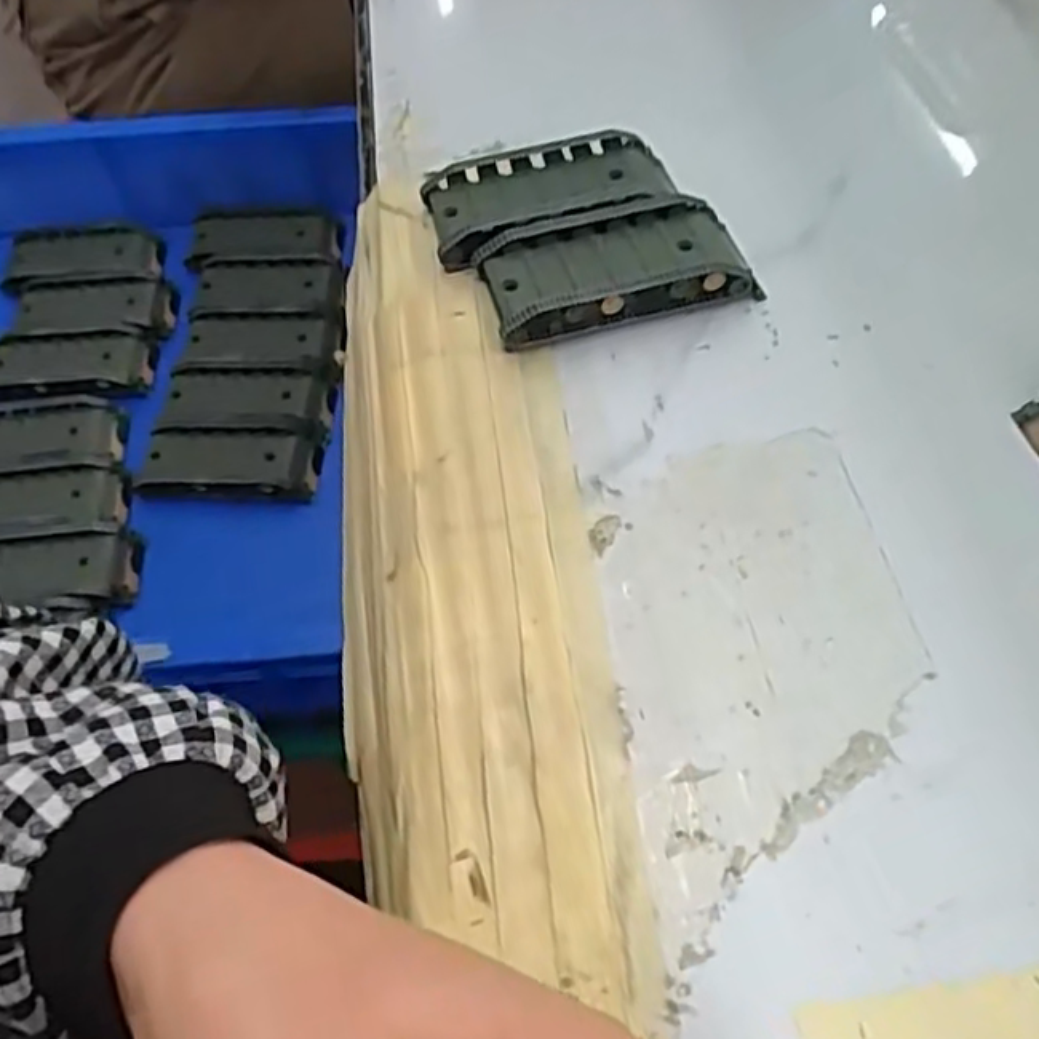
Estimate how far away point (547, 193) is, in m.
0.352
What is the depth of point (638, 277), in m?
0.329
